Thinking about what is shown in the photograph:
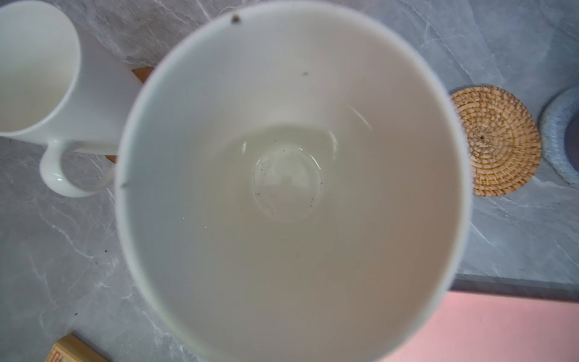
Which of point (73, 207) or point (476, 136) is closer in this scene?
point (476, 136)

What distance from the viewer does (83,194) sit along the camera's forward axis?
141 mm

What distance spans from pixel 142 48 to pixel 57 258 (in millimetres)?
248

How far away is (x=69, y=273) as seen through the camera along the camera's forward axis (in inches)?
8.81

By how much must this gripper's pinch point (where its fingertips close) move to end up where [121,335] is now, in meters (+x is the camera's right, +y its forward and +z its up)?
(-0.167, 0.118, -0.104)

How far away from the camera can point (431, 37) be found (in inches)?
8.93

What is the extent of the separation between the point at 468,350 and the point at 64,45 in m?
0.414

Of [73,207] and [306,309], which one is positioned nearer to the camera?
[306,309]

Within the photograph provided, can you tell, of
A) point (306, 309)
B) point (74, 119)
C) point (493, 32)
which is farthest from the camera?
point (493, 32)

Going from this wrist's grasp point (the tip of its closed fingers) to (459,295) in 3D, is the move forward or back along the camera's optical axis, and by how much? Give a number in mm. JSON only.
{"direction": "forward", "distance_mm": 97}

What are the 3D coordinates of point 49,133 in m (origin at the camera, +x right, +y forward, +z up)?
(-0.144, 0.125, 0.026)

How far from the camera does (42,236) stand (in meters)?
0.231

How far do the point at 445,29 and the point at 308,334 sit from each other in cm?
31.2

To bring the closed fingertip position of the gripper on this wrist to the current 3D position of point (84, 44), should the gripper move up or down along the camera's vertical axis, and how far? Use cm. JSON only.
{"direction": "up", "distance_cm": 12.7}

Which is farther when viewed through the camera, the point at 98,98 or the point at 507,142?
the point at 507,142

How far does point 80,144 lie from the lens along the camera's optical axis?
0.143m

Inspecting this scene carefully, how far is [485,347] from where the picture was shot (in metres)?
0.186

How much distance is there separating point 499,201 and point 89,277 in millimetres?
435

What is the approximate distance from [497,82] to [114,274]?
1.489ft

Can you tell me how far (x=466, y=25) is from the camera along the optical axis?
22.6 cm

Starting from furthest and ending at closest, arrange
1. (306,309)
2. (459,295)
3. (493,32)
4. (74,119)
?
(493,32) → (459,295) → (74,119) → (306,309)

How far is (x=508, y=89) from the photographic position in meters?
0.214

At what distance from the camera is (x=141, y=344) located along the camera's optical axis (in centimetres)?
21.0

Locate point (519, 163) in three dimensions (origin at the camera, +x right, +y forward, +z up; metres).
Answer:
(0.234, 0.200, 0.013)

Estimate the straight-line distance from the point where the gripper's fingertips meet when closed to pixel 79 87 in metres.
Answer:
0.160

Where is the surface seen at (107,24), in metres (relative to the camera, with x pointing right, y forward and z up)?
(-0.221, 0.257, 0.181)

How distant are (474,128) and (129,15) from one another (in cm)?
41.8
